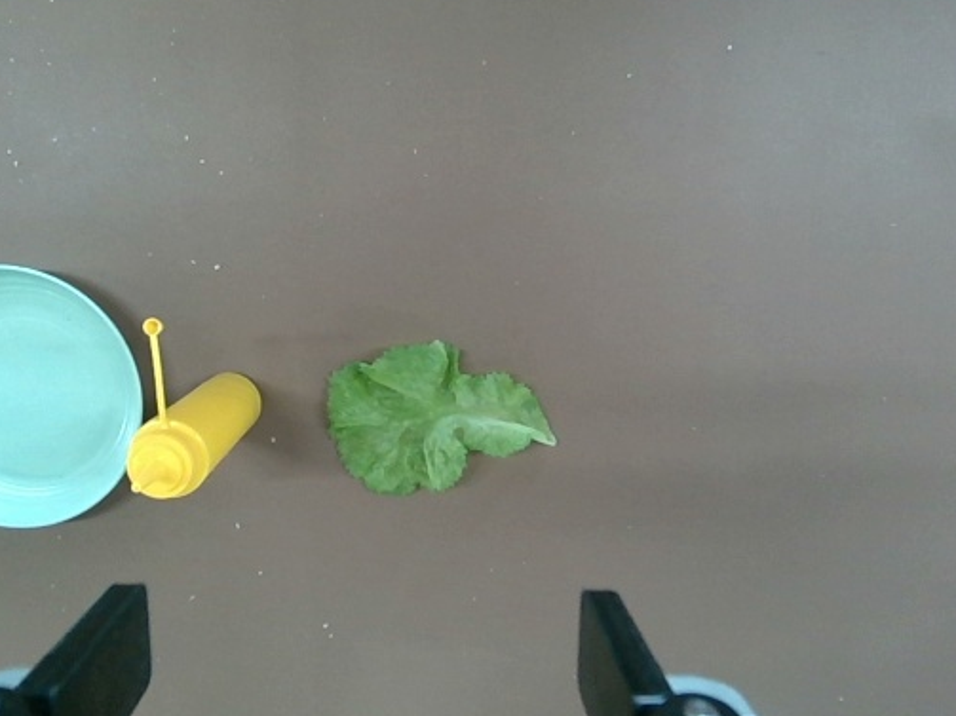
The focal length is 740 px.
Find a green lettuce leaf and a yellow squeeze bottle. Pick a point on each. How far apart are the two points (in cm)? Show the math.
Green lettuce leaf: pixel (407, 416), depth ≈ 54.9 cm
Yellow squeeze bottle: pixel (179, 445), depth ≈ 41.0 cm
Difference in the image plane ≈ 12.5 cm
Depth difference = 54.9 − 41.0 = 13.9 cm
Distance = √(difference in the image plane² + depth difference²) = √(12.5² + 13.9²) = 18.7 cm
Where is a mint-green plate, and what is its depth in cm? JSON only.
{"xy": [6, 382], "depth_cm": 55.5}
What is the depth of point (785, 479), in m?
0.559
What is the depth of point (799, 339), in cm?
54.3
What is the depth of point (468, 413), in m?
0.548
